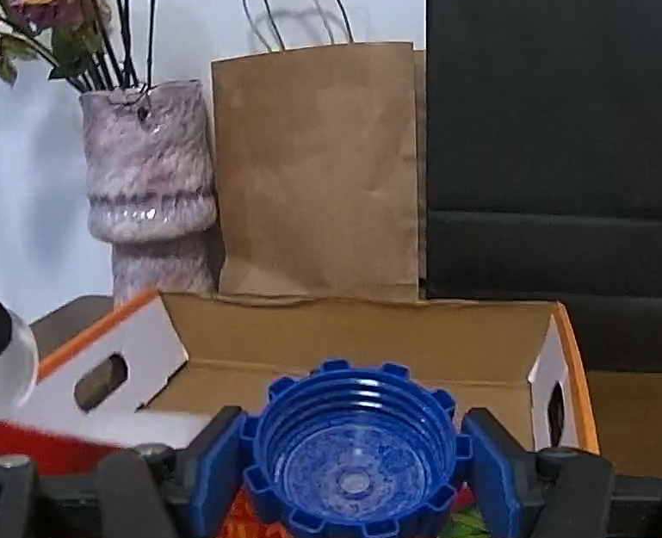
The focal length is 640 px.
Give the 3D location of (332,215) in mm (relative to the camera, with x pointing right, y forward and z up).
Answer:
(1, 580, 48)

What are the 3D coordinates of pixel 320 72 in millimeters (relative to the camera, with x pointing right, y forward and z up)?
(-10, 563, 178)

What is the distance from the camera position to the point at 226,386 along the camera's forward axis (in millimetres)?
506

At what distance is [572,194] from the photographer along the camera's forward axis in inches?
18.48

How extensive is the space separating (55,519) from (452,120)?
449 millimetres

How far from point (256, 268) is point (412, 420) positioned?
0.501m

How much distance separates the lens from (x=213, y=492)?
0.336 feet

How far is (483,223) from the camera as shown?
0.498 metres

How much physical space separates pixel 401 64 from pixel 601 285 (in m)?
0.256

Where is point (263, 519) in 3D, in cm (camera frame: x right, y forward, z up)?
(-1.4, 12.3, -5.1)

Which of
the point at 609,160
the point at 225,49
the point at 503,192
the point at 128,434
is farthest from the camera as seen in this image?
the point at 225,49

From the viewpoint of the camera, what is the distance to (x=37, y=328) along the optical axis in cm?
65.2

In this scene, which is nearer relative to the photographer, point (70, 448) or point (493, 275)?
point (70, 448)

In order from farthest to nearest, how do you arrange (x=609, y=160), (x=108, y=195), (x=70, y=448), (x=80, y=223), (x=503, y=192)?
(x=80, y=223)
(x=108, y=195)
(x=503, y=192)
(x=609, y=160)
(x=70, y=448)

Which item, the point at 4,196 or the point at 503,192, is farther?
the point at 4,196

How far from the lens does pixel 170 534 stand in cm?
7.3

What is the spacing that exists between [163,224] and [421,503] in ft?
1.676

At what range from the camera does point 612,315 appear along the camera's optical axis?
48.1 centimetres

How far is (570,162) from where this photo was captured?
1.522ft

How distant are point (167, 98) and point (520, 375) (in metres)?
0.393

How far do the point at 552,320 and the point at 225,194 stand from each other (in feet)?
1.129

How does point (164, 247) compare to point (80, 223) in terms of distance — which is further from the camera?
point (80, 223)

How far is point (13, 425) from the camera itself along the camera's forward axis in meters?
0.314
